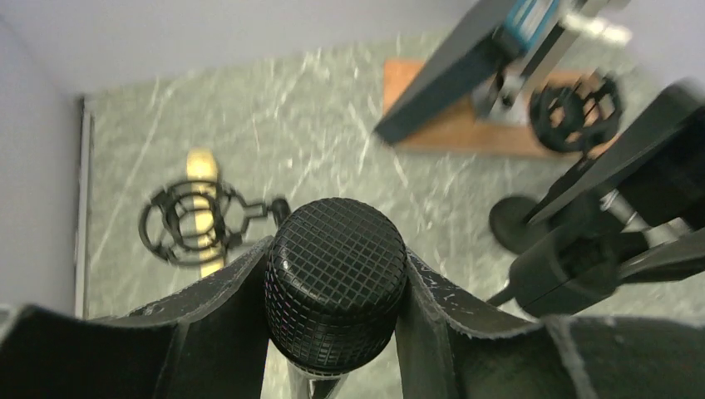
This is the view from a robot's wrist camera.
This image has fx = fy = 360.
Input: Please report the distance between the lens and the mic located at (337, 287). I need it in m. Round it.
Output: 0.10 m or so.
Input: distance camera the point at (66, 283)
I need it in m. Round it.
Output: Roughly 0.52 m.
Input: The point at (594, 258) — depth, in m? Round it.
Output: Roughly 0.21 m.
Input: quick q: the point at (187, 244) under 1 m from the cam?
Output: yes
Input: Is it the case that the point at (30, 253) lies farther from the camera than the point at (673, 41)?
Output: no
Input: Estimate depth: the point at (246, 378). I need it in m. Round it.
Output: Looks like 0.10 m.
